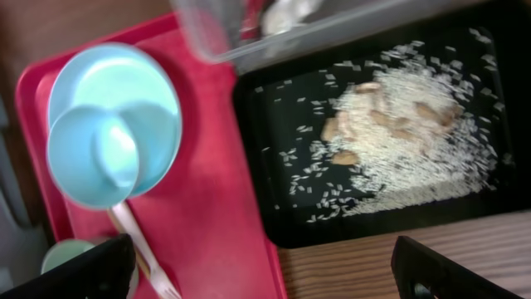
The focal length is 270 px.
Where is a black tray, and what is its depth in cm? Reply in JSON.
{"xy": [270, 116], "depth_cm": 30.7}
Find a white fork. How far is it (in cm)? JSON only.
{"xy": [161, 283], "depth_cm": 35.0}
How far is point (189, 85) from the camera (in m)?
0.322
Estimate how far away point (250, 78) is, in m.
0.282
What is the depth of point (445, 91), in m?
0.269
